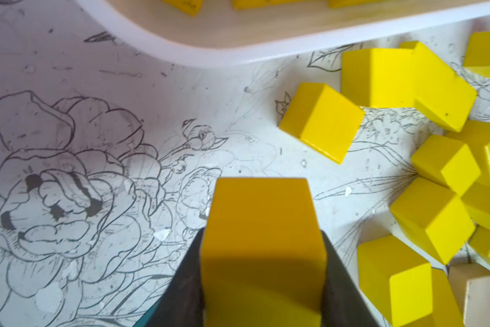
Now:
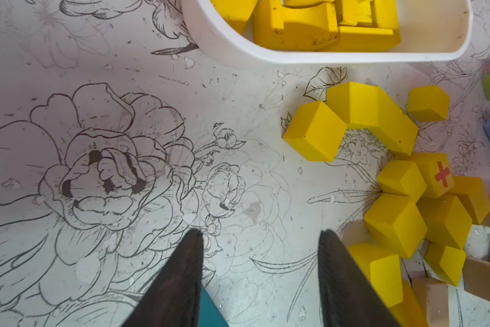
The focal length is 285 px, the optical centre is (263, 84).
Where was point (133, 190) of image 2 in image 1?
[88, 213]
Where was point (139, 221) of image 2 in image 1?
[101, 245]
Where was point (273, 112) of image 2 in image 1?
[265, 95]
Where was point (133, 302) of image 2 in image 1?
[108, 324]
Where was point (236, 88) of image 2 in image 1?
[209, 70]
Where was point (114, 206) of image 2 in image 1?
[67, 232]
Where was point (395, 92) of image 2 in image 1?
[447, 41]
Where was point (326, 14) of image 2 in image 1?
out of view
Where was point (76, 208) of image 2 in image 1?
[23, 240]
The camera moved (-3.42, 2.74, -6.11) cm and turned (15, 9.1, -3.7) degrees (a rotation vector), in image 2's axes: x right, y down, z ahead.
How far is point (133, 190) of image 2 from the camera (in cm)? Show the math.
Match in image 1: (88, 213)
Lens distortion: small, but non-square pixels can throw off triangulation
Estimated depth ≈ 16.6 cm
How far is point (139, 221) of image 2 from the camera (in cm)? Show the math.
Match in image 1: (101, 245)
Lens distortion: small, but non-square pixels can throw off triangulation
Estimated depth ≈ 16.4 cm
